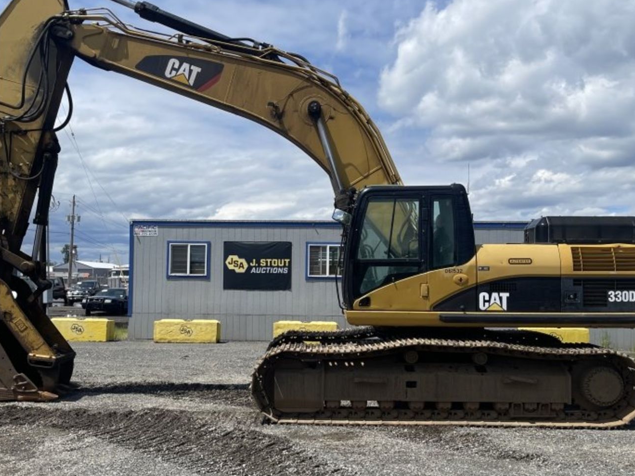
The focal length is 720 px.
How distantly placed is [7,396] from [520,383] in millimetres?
6555

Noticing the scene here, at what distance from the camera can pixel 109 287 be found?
3899 cm

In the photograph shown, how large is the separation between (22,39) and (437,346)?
6.97m

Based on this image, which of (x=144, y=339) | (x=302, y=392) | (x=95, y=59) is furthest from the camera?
(x=144, y=339)

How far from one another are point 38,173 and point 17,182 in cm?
33

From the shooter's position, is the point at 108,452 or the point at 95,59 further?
the point at 95,59

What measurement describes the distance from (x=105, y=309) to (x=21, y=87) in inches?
947

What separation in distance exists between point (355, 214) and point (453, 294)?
59.6 inches

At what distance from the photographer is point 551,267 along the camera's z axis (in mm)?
8677

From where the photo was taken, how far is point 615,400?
8.59 m

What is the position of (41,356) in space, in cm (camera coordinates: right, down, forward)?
(-372, 159, 959)

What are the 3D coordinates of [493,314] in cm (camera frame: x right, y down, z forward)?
(210, 92, 859)

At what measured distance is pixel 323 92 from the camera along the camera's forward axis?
9858 millimetres

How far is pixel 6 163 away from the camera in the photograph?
32.6 feet

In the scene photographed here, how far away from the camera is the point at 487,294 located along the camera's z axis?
8.61 metres

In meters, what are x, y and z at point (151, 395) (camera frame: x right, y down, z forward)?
(-2.39, 2.27, 10.26)

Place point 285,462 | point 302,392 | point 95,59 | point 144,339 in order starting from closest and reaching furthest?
point 285,462 → point 302,392 → point 95,59 → point 144,339

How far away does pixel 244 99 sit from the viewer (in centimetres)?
995

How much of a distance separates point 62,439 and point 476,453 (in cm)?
436

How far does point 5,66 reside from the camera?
9976 mm

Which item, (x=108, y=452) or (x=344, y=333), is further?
(x=344, y=333)

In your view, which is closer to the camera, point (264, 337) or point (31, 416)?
point (31, 416)

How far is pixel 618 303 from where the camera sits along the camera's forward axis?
868cm
